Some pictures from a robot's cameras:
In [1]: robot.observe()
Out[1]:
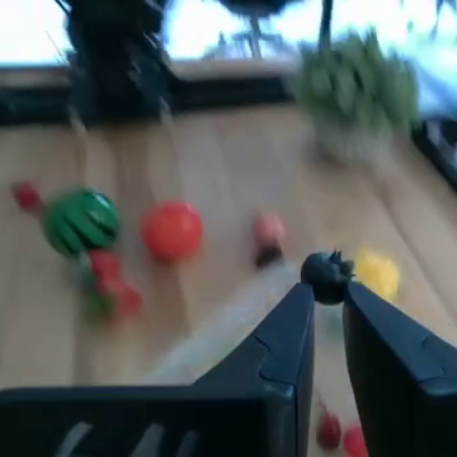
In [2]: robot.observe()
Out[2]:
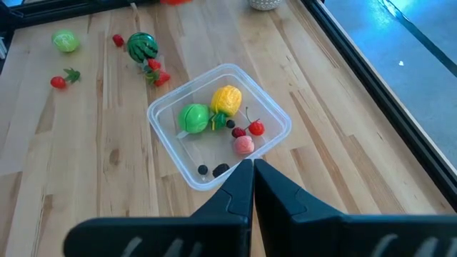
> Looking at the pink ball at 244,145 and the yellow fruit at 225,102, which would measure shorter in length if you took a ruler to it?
The pink ball.
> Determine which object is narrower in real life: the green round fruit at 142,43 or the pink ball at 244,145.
The pink ball.
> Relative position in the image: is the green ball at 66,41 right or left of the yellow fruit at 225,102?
Left.
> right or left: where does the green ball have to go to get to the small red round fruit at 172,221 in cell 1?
Right.
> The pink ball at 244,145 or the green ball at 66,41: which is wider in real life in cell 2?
The green ball.
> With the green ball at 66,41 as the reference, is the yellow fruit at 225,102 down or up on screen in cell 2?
Down.
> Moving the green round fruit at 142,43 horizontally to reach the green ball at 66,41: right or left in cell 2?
Left.
